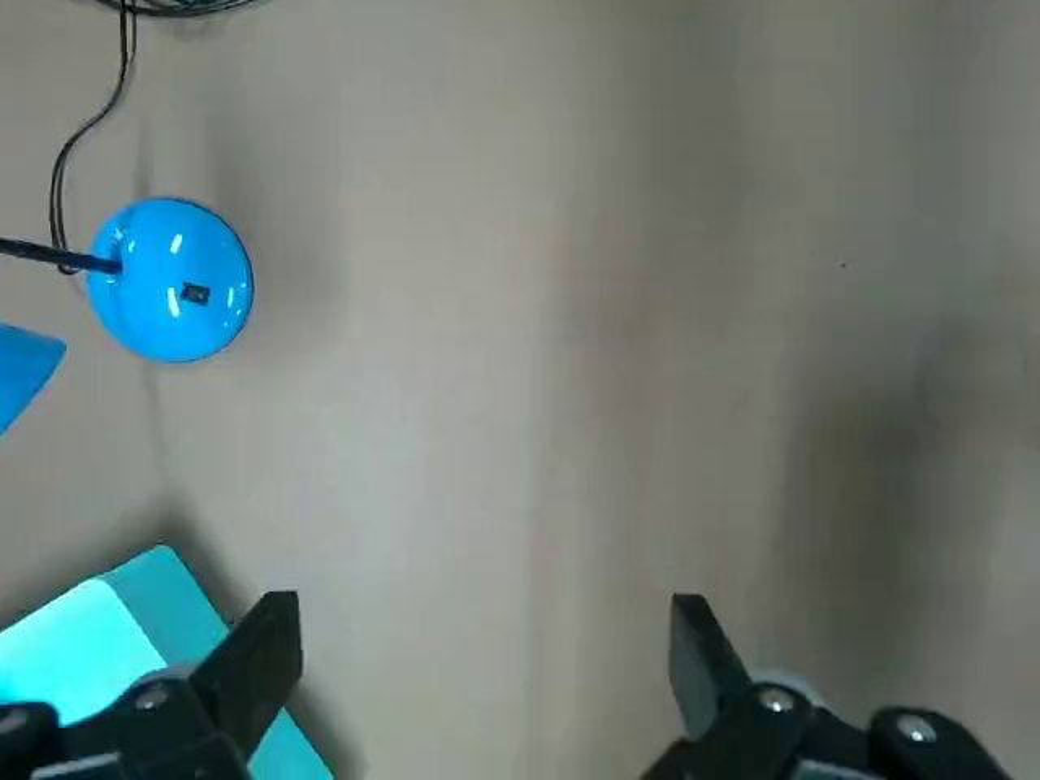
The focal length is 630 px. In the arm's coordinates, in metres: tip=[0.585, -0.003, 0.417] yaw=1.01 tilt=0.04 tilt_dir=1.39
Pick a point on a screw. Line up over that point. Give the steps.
Screw: pixel (915, 727)
Where the gripper would land: (506, 402)
Gap right in the image: about 0.064 m
Gap up in the image: about 0.012 m (as if seen from straight overhead; perspective puts the point's pixel below the landing spot)
Image right, in the arm's axes = (cos(yaw), sin(yaw)) = (cos(1.01), sin(1.01)) = (0.532, 0.847)
Image up, in the arm's axes = (-sin(yaw), cos(yaw)) = (-0.847, 0.532)
Move = gap right * image right + gap up * image up = 0.064 * (0.532, 0.847) + 0.012 * (-0.847, 0.532) = (0.024, 0.061) m
New position = tip + move = (0.585, -0.003) + (0.024, 0.061) = (0.609, 0.058) m
Distance to move = sqrt(0.024^2 + 0.061^2) = 0.066 m
Lined up to begin with (within 0.02 m)? 0.066 >= 0.02, so no
